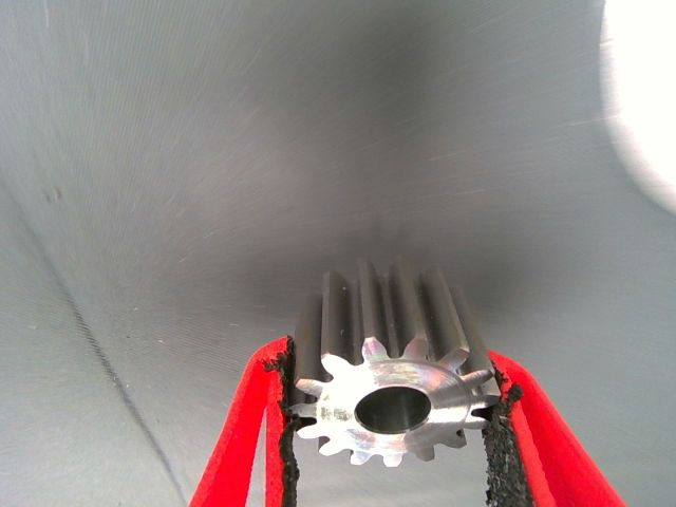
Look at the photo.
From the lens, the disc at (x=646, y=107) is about eleven centimetres away.
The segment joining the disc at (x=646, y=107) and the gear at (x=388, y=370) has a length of ten centimetres.
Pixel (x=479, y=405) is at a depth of eight centimetres.
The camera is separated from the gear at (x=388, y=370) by eight centimetres.
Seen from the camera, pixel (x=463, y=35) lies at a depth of ten centimetres.
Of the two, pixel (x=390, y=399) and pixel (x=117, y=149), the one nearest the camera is pixel (x=390, y=399).
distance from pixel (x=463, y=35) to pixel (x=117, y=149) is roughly nine centimetres
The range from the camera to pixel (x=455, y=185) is twelve centimetres.
